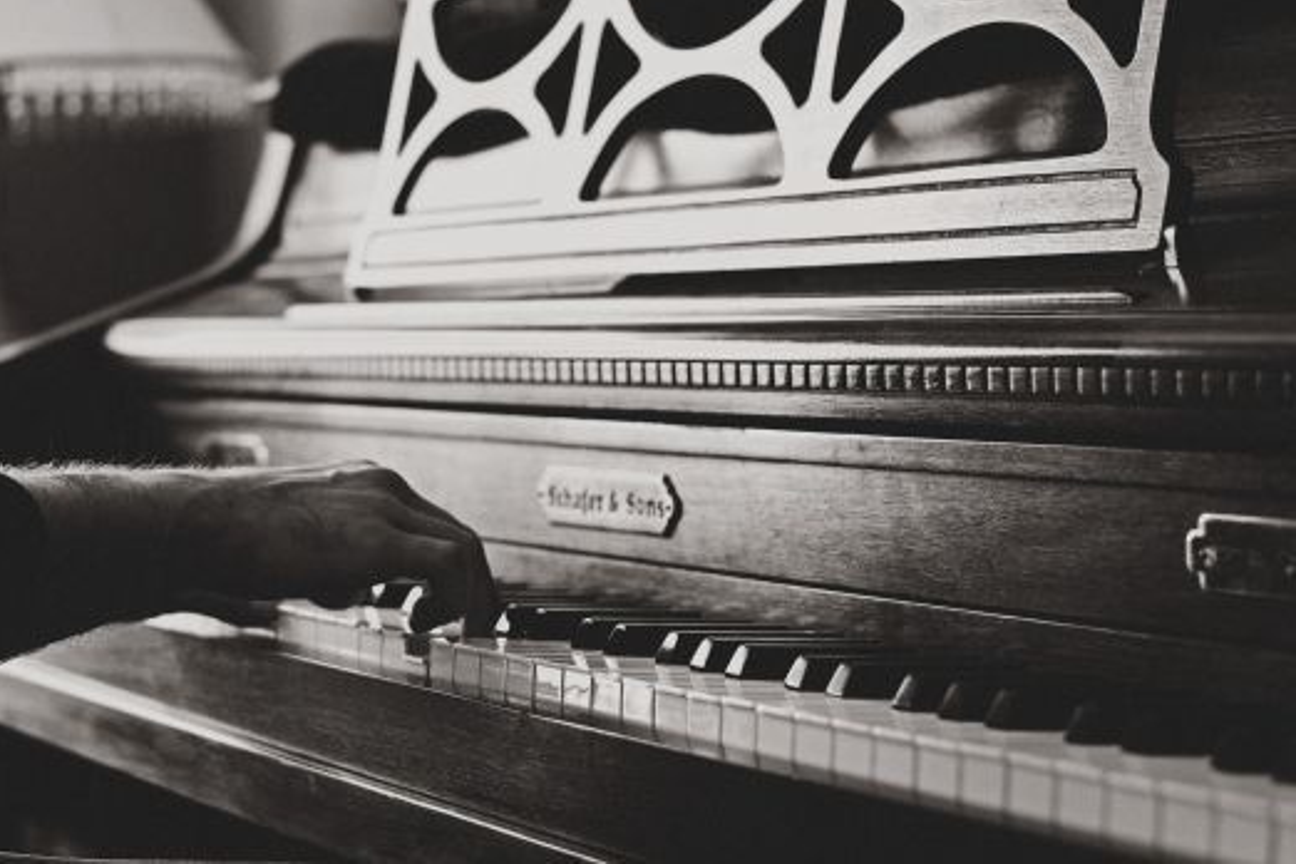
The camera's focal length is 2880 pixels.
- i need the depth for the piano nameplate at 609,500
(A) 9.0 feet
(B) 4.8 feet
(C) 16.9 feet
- B
